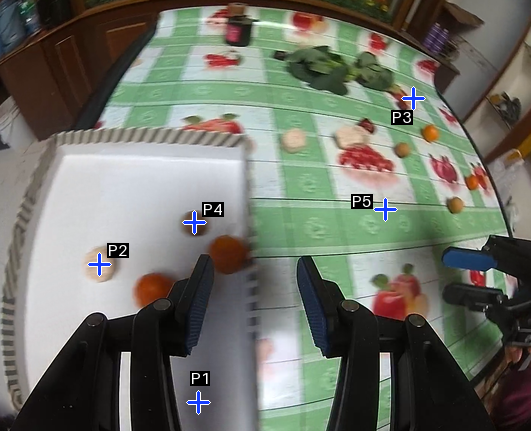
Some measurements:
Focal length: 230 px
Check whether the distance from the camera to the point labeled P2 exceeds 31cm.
No
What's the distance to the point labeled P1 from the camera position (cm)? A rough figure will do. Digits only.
14
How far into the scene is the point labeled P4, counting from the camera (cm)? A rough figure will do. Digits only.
19
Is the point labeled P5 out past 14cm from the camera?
Yes
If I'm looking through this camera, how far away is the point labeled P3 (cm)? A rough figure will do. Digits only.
42
